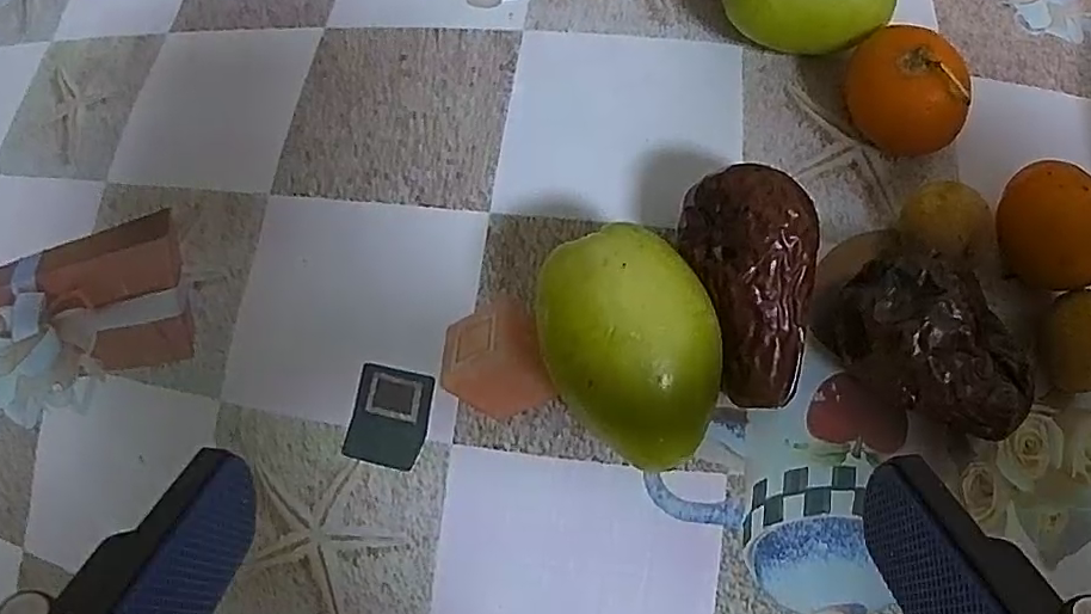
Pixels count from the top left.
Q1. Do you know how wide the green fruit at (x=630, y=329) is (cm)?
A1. Approx. 3.6 cm

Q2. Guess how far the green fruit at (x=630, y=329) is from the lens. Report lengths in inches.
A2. Approx. 5.7 in

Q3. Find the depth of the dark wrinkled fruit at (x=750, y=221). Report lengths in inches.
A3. Approx. 6.2 in

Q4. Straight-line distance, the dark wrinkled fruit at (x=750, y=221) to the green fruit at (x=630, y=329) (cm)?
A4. Approx. 3.8 cm

